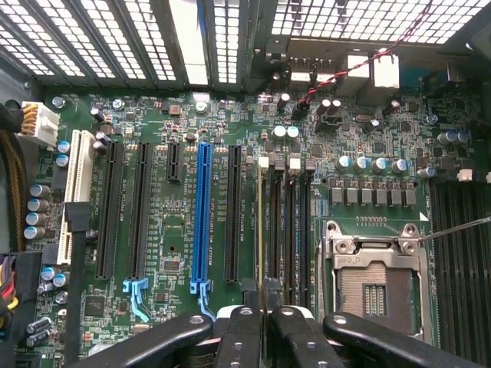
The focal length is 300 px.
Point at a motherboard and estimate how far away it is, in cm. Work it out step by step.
Pixel: (215, 193)
Endpoints: (33, 228), (431, 229)
Span in pixels = √((431 − 33)² + (229 − 228)²) = 398 px
Actual span ≈ 26.6 cm
Depth = focal length × actual span / span in pixels = 300 × 26.6 / 398 = 20.1 cm
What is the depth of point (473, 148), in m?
0.221
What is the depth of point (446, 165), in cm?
21.5
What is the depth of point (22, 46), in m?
0.170
